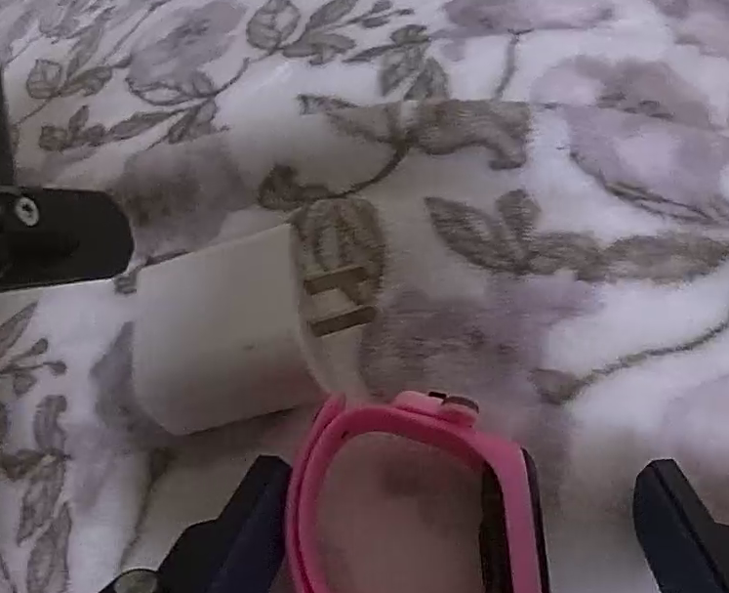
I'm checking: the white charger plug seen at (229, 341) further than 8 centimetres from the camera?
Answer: yes
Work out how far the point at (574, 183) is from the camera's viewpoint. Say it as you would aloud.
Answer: sixteen centimetres
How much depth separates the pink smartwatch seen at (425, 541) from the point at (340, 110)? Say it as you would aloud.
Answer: seven centimetres
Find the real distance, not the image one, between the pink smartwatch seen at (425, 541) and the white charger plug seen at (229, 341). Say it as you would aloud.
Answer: six centimetres
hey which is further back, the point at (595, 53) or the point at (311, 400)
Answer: the point at (595, 53)
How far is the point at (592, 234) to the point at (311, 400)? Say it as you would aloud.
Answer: eight centimetres
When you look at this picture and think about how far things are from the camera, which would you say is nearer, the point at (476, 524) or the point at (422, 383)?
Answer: the point at (476, 524)
